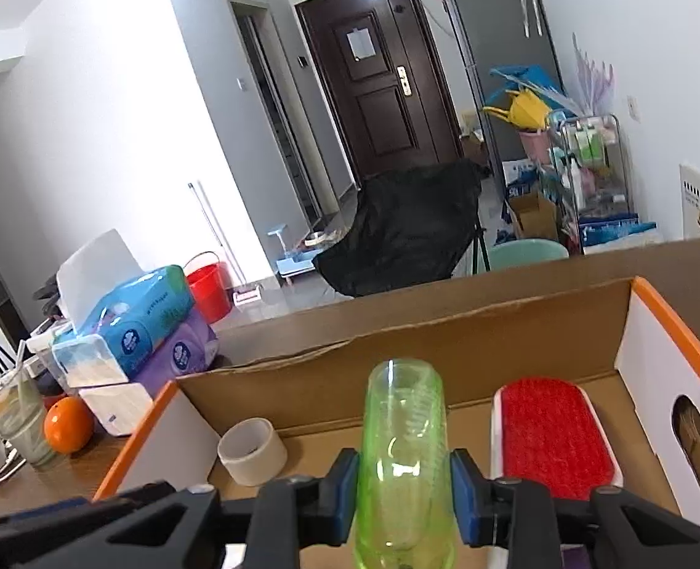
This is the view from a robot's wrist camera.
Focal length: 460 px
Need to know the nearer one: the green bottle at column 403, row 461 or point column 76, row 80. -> The green bottle at column 403, row 461
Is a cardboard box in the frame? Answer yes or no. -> Yes
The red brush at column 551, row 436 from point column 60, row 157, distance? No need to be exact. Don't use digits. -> Three hundred fifty-nine centimetres
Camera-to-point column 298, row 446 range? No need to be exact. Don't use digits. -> Thirty-one centimetres
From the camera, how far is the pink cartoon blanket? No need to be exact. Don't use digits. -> Not visible
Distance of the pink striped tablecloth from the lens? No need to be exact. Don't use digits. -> Not in the image
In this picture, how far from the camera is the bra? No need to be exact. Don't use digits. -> Not in view
